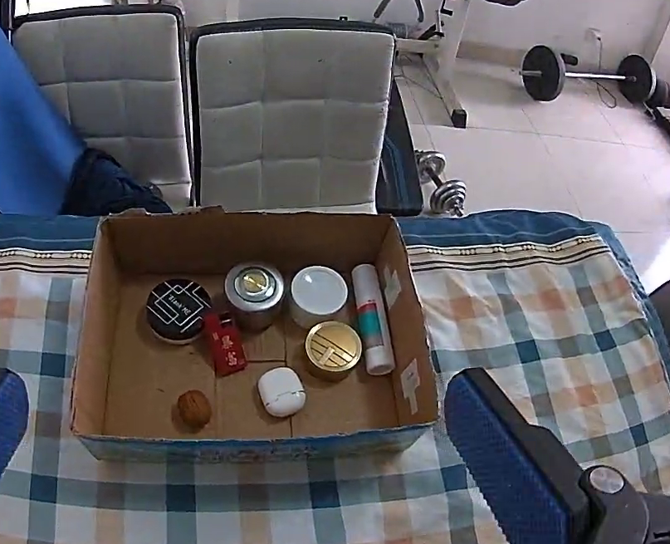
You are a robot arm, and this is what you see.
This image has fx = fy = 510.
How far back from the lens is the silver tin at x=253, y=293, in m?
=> 0.56 metres from the camera.
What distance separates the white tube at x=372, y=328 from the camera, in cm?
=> That's 58 centimetres.
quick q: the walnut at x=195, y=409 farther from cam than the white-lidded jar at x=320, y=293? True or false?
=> false
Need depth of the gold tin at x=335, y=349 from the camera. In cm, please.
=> The depth is 56 centimetres.
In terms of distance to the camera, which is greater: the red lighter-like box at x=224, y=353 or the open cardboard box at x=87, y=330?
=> I'd go with the red lighter-like box.
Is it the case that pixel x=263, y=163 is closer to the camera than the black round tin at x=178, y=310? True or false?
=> false
